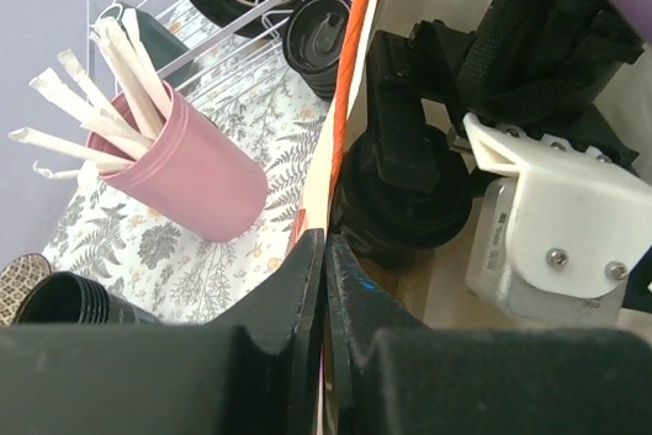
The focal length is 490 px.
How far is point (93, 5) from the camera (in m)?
0.72
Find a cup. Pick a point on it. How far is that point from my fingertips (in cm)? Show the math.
Where the fingertips would meet: at (324, 244), depth ≈ 14.9 cm
Cup: at (192, 175), depth ≈ 44.6 cm
Forward = object depth - fingertip depth = 44.6 - 14.9 = 29.7 cm
Right of the fingertips ≈ -12.5 cm
Down from the fingertips ≈ -2.7 cm
Total distance = sqrt(forward^2 + right^2 + down^2) = sqrt(29.7^2 + (-12.5)^2 + (-2.7)^2) = 32.3 cm
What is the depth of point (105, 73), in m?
0.74
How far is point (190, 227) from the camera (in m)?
0.50
